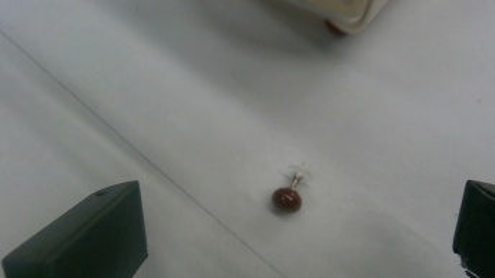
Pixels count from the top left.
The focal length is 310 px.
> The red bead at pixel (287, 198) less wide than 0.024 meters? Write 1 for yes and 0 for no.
1
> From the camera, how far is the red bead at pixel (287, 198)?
The red bead at pixel (287, 198) sits about 0.116 meters away.
